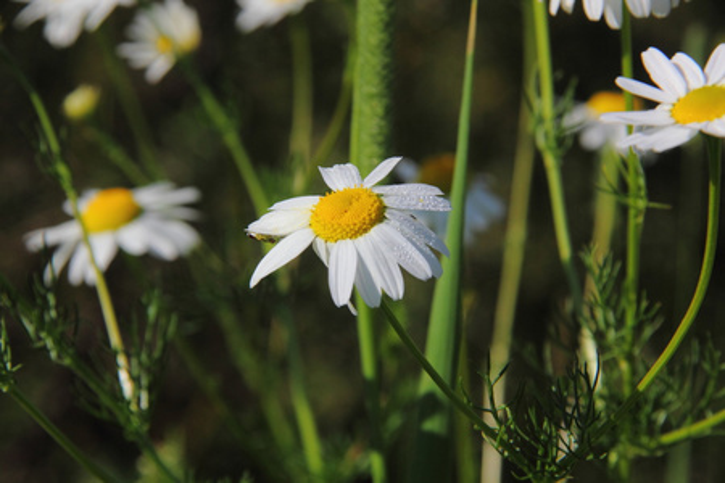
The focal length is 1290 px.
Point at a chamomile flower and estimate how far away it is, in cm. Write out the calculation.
Pixel: (356, 232)
Endpoints: (250, 234), (432, 232)
Size in pixels = sqrt((432 - 250)^2 + (234 - 232)^2) = 182 px
Actual size ≈ 2.1 cm
Distance from the camera = focal length * actual size / size in pixels = 1290 * 2.1 / 182 = 14.9 cm
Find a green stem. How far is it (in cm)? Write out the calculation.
Pixel: (229, 139)
Endpoints: (186, 58), (266, 210)
Size in pixels = sqrt((266 - 186)^2 + (210 - 58)^2) = 172 px
Actual size ≈ 3.2 cm
Distance from the camera = focal length * actual size / size in pixels = 1290 * 3.2 / 172 = 24.0 cm
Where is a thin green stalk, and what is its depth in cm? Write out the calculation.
Pixel: (690, 308)
Endpoints: (571, 462), (719, 140)
Size in pixels = sqrt((719 - 571)^2 + (462 - 140)^2) = 354 px
Actual size ≈ 3.9 cm
Distance from the camera = focal length * actual size / size in pixels = 1290 * 3.9 / 354 = 14.2 cm
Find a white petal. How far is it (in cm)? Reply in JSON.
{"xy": [408, 190], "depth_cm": 15.3}
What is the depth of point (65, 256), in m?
0.236
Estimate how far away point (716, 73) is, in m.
0.158
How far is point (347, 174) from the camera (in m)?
0.159
